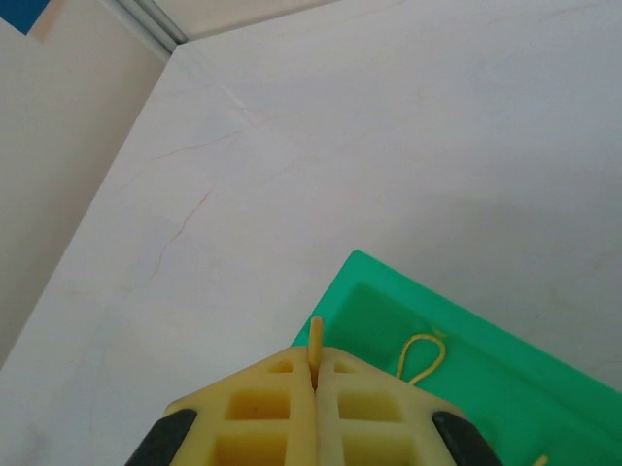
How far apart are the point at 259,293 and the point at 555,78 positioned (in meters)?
0.230

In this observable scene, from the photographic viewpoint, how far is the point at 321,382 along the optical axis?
74 mm

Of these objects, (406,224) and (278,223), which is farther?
(278,223)

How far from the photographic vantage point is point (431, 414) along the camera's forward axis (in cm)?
6.3

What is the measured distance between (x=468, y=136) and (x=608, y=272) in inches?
4.27

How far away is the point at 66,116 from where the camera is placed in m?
0.488

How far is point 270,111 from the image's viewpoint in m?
0.355

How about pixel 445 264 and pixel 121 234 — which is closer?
pixel 445 264

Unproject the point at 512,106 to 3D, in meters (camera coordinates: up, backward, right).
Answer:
(0.077, -0.230, 0.124)

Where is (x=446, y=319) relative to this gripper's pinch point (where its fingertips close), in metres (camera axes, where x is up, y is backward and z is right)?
(0.005, -0.031, 0.044)

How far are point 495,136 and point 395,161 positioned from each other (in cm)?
6.2

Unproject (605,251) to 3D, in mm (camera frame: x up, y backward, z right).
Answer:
(-9, -176, 138)

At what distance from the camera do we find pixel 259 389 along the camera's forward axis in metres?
0.072

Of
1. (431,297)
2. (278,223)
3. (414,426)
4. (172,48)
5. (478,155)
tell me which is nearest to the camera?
(414,426)

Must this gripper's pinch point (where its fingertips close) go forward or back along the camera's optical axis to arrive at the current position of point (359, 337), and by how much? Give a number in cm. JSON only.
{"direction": "forward", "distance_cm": 7.0}

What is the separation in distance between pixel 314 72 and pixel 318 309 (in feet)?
0.860

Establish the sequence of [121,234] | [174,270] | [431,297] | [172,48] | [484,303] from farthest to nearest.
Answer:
1. [172,48]
2. [121,234]
3. [174,270]
4. [484,303]
5. [431,297]

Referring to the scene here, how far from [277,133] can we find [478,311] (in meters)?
0.223

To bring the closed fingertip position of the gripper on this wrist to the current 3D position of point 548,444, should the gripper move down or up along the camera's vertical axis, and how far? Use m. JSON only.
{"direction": "down", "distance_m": 0.053}

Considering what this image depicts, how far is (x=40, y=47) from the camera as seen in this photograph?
456 mm

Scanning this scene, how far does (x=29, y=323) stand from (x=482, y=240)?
0.465 meters

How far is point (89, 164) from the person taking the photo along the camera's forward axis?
519mm

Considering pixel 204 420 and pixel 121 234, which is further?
pixel 121 234

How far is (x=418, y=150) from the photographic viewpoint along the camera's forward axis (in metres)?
0.252

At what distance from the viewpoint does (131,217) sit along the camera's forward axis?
402mm

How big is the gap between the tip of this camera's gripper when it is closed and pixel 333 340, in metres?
0.059

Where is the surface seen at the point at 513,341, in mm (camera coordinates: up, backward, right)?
(-32, -113, 61)
